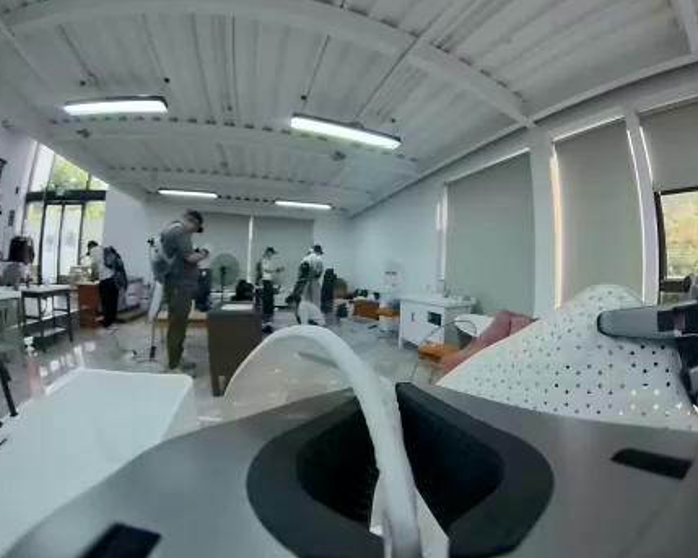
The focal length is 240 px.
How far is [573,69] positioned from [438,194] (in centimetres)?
248.2

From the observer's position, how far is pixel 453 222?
131.08 inches

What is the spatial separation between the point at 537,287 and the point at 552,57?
2146 millimetres

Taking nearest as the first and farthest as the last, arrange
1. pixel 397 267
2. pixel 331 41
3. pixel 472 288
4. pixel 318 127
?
pixel 331 41
pixel 318 127
pixel 472 288
pixel 397 267

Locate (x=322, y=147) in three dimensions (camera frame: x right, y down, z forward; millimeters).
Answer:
(-397, -1792, 3132)

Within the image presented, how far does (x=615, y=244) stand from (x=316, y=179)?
4.785m

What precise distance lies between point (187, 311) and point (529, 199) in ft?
12.679

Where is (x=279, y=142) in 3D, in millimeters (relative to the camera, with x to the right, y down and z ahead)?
(-964, -1770, 2968)

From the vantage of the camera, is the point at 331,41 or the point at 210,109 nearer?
the point at 331,41

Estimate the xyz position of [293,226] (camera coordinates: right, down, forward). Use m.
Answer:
(-1.248, -1.147, 5.449)

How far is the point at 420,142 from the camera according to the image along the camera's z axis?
2.990 meters

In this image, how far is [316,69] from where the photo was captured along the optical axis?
1.800 meters

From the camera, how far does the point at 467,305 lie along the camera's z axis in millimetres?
2833

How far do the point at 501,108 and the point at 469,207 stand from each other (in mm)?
1479

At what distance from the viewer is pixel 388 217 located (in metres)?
4.937

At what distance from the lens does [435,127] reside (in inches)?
101.57

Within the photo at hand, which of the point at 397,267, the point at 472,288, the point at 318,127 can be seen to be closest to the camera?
the point at 318,127

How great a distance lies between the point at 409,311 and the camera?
11.126ft

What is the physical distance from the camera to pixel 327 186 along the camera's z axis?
5.032 m

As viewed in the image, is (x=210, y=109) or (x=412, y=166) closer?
(x=210, y=109)

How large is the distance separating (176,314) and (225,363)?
2.468 ft

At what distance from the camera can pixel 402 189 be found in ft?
14.596

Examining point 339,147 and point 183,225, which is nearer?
point 183,225
